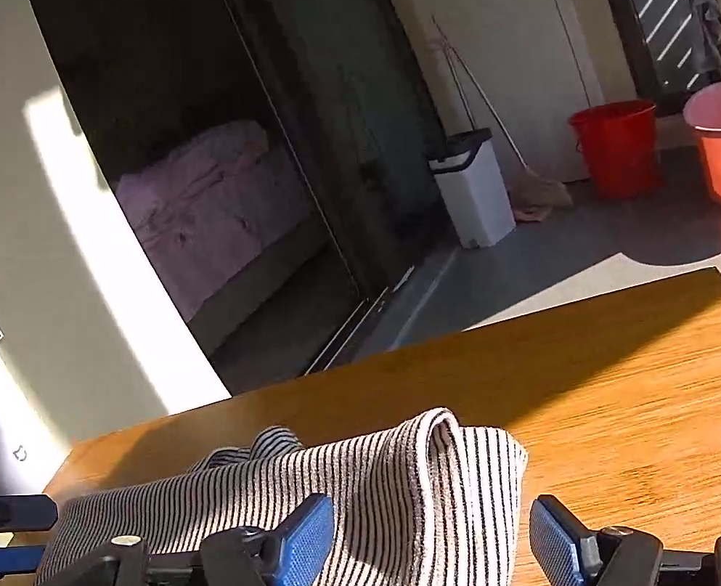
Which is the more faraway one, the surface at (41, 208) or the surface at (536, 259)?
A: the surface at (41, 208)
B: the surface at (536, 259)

B

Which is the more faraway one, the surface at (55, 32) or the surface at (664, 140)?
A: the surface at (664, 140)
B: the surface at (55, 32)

A

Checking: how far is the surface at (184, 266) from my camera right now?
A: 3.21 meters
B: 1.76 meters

B

